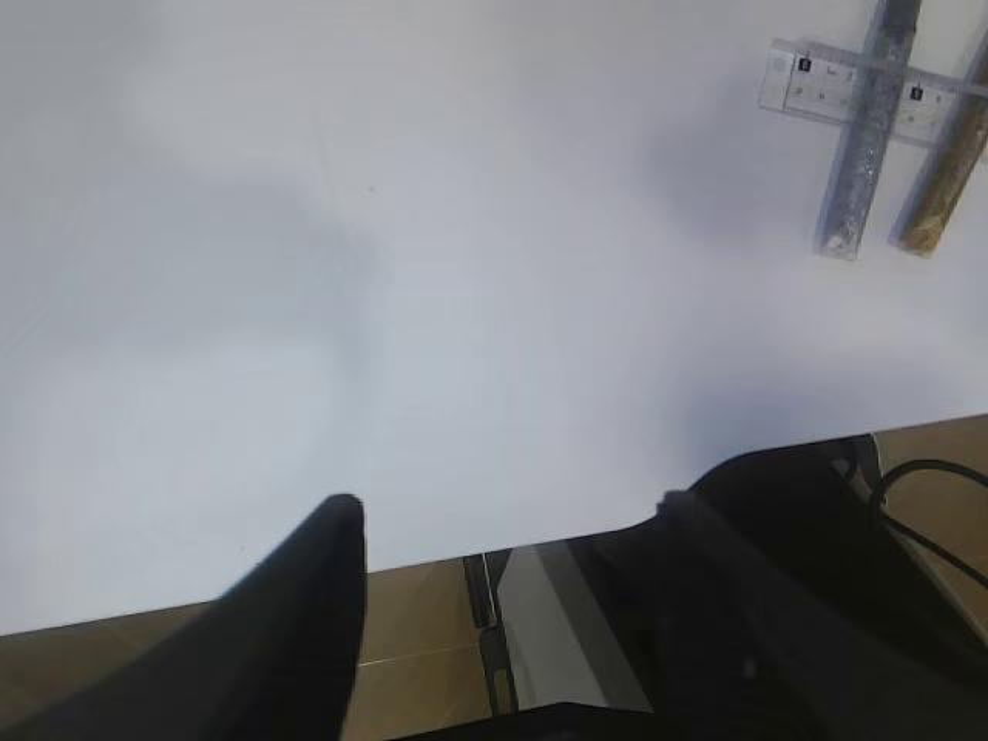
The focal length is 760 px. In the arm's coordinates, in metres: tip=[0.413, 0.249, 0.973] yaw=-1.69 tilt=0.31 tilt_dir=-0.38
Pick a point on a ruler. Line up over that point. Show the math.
Ruler: at (811, 77)
Going straight down, the gripper lands at: (463, 389)
Offset right in the picture ≈ 0.148 m
Offset up in the picture ≈ 0.134 m
Picture right, in the arm's axes = (cos(yaw), sin(yaw)) = (cos(-1.69), sin(-1.69)) = (-0.119, -0.993)
Picture up, in the arm's axes = (-sin(yaw), cos(yaw)) = (0.993, -0.119)
Move = offset right · picture right + offset up · picture up = 0.148 · (-0.119, -0.993) + 0.134 · (0.993, -0.119) = (0.115, -0.163) m
Target = tip + move = (0.413, 0.249) + (0.115, -0.163) = (0.528, 0.086) m
Length of the move = √(0.115² + (-0.163)²) = 0.199 m
Already lined up (within 0.02 m)? 0.199 ≥ 0.02, so no
